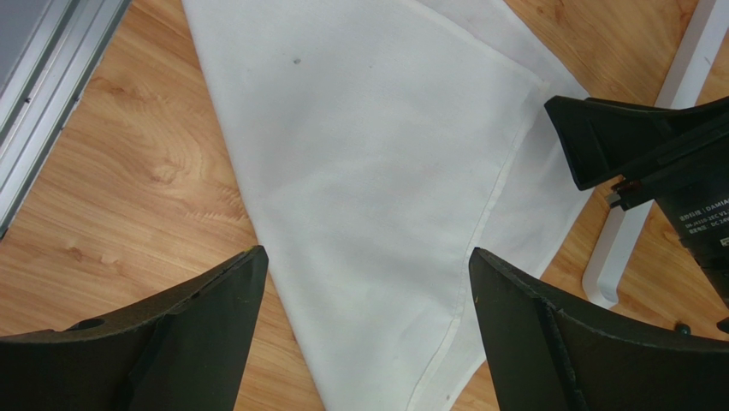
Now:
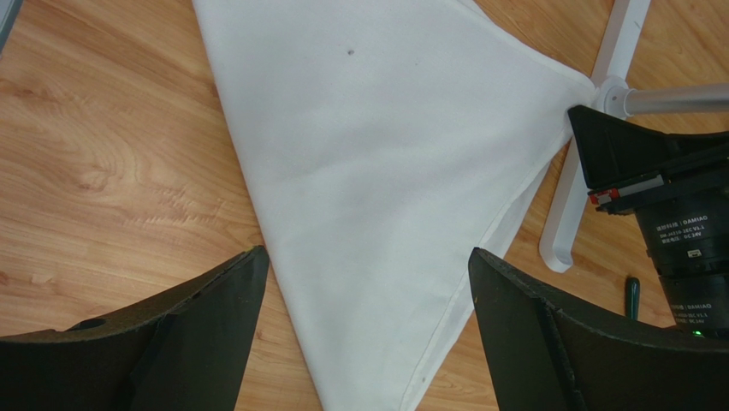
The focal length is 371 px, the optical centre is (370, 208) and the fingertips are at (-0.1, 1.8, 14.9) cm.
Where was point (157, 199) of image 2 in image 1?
[216, 196]
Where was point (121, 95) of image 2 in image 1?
[197, 98]
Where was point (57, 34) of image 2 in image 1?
[150, 40]
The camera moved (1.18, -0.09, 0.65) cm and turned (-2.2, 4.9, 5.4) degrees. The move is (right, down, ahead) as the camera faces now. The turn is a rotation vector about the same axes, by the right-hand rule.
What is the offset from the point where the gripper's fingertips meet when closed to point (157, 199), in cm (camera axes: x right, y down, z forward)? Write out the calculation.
In image 1: (216, 196)
Lens distortion: small, but there's too little parallax to triangulate reliably
Estimated depth ≈ 26.5 cm
Right of the camera ≈ -15.4 cm
Down from the camera ≈ -0.7 cm
From the fingertips = (right, down, depth) - fingertips = (-15.4, -0.7, 26.5) - (-0.1, 1.8, 14.9) = (-15.3, -2.5, 11.6) cm
Would the fingertips close on that exact spot? no
